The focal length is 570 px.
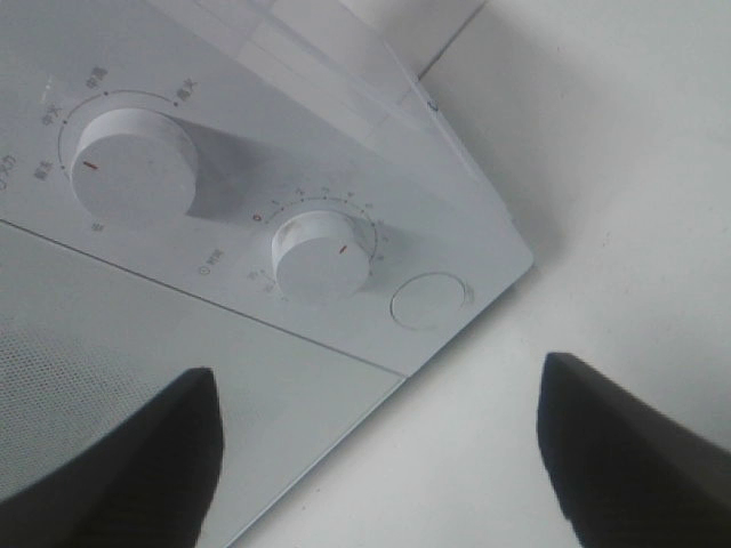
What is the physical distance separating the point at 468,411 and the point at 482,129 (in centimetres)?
19.0

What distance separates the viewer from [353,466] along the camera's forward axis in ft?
1.03

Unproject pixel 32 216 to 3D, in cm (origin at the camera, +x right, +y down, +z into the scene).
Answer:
(-11.6, -1.3, 20.1)

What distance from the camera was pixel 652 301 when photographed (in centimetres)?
22.9

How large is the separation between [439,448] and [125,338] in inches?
5.96

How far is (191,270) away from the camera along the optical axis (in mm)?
225

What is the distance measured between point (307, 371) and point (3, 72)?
17.0cm

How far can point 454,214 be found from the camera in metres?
0.23

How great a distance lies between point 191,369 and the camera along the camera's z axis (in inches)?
4.28

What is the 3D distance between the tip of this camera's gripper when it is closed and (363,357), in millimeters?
153

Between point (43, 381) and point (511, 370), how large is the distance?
0.21 m

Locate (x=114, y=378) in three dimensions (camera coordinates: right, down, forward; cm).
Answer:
(-11.1, 5.6, 25.5)

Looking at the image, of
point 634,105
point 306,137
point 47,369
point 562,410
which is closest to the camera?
point 562,410

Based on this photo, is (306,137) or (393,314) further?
(393,314)

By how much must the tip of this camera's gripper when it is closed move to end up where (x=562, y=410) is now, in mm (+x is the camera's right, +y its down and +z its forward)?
(35, -3, -17)

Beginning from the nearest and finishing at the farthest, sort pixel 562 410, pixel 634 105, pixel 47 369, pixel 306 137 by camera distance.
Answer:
pixel 562 410 → pixel 306 137 → pixel 47 369 → pixel 634 105

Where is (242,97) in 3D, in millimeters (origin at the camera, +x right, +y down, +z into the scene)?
(-40, -50, 184)

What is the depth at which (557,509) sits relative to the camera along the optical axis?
0.339 feet

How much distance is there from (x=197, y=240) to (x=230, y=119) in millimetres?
52

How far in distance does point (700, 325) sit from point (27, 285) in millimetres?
251

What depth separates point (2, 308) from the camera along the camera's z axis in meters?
0.22

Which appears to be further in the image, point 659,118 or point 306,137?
point 659,118

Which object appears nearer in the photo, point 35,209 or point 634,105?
point 35,209

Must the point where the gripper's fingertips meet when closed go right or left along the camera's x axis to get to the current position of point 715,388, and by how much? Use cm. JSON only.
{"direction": "right", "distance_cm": 11.9}

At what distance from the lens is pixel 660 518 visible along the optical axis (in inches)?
2.95

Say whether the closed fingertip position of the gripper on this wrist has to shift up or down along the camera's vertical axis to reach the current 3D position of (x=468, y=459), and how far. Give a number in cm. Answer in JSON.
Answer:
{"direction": "down", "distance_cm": 6.1}

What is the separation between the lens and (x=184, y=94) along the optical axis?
18.1 centimetres
